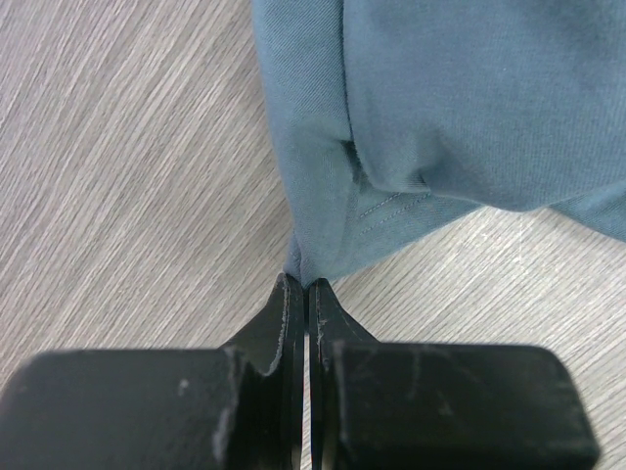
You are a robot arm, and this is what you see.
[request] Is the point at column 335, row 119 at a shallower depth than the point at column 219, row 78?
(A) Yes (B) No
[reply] (A)
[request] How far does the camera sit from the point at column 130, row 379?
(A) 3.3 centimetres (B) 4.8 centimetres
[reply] (A)
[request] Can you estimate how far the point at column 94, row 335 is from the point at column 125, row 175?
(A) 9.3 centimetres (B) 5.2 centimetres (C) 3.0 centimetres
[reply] (A)
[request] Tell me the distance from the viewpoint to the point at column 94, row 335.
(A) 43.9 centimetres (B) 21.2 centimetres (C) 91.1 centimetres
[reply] (B)
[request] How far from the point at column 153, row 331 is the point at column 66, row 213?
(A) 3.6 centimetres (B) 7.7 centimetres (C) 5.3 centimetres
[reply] (B)
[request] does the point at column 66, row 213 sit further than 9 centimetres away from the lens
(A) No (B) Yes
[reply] (B)
